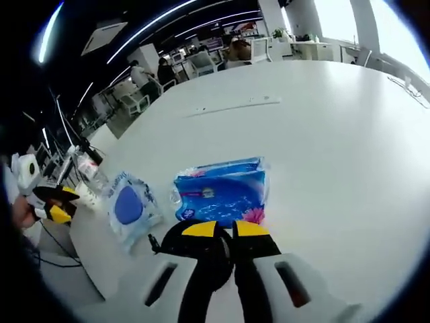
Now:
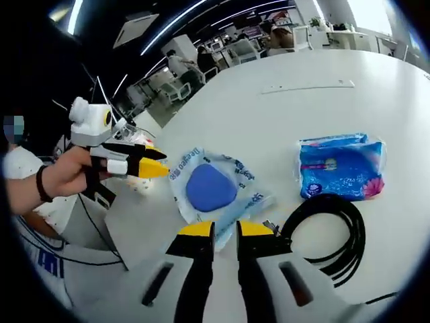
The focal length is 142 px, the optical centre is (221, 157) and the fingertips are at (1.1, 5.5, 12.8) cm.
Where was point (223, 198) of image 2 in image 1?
[135, 214]
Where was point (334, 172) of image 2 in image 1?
[212, 199]
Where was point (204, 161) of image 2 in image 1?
[128, 183]
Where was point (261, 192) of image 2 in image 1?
[154, 212]
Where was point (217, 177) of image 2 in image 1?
[133, 197]
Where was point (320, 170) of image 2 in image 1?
[199, 197]
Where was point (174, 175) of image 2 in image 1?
[110, 194]
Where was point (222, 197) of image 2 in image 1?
[135, 213]
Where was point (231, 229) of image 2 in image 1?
[132, 237]
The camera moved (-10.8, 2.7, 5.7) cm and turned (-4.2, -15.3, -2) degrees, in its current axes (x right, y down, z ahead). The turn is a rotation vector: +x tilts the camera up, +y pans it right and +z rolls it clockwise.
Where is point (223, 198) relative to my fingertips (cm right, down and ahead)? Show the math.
Match in image 1: (135, 214)
Lens distortion: too large to triangulate
Depth ~ 20.1 cm
Right of the camera = (x - centre x) * depth / focal length = (223 - 221) * 20.1 / 142 = 0.3 cm
Down from the camera = (y - centre y) * depth / focal length = (198 - 157) * 20.1 / 142 = 5.8 cm
From the fingertips = (right, down, depth) - fingertips = (0.3, 5.8, 20.1) - (1.1, 5.5, 12.8) = (-0.8, 0.3, 7.3) cm
Between the fingers? no
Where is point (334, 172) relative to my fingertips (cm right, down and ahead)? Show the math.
Match in image 1: (212, 199)
Lens distortion: too large to triangulate
Depth ~ 13.8 cm
Right of the camera ~ 14.4 cm
Down from the camera ~ 1.9 cm
From the fingertips = (right, down, depth) - fingertips = (14.4, 1.9, 13.8) - (1.1, 5.5, 12.8) = (13.3, -3.6, 1.0) cm
Between the fingers? no
